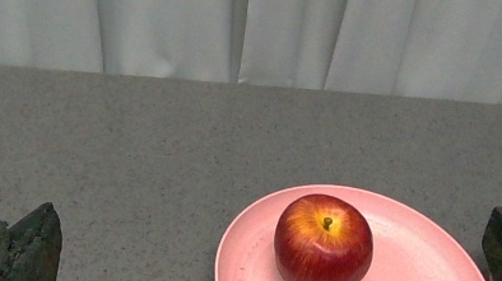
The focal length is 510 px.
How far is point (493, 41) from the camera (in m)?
0.694
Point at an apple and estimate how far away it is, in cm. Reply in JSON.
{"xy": [321, 242], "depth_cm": 38.9}
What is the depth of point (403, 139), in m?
0.650
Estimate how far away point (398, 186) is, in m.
0.568
